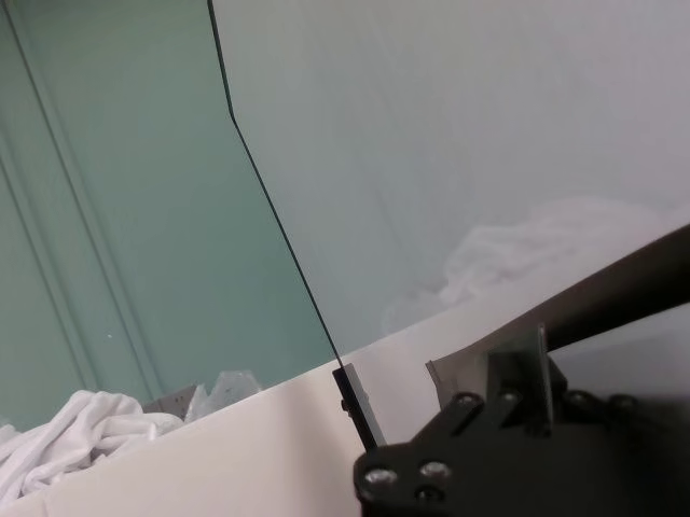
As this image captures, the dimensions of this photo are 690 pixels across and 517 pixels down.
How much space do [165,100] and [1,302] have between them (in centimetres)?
64.1

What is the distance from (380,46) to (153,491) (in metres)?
0.939

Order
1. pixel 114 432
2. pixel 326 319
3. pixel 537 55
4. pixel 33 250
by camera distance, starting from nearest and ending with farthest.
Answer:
1. pixel 537 55
2. pixel 326 319
3. pixel 114 432
4. pixel 33 250

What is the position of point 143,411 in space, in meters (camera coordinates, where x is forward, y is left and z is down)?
(1.507, 0.484, 0.332)

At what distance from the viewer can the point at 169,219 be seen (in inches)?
65.04

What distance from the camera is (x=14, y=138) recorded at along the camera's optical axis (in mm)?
1647

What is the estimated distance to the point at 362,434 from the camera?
0.887m

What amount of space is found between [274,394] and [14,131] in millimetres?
1059

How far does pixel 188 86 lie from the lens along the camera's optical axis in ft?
5.699

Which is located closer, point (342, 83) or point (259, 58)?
point (342, 83)

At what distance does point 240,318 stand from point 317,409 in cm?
57.6

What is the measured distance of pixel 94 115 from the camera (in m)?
1.687

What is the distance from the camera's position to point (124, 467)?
104.3cm

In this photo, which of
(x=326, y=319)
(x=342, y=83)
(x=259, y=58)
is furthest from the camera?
(x=326, y=319)

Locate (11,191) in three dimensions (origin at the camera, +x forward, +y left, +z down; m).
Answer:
(1.615, 0.843, -0.187)

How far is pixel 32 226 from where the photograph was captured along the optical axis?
1.602 metres

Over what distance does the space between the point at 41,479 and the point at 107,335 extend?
0.448 m

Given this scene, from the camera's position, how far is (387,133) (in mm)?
307

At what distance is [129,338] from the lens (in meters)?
1.572

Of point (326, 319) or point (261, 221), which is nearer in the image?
point (326, 319)

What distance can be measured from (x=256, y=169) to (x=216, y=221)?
0.760 metres

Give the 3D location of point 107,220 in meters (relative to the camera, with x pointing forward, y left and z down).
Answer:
(1.630, 0.615, -0.117)

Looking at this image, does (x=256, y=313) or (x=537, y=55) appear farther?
(x=256, y=313)
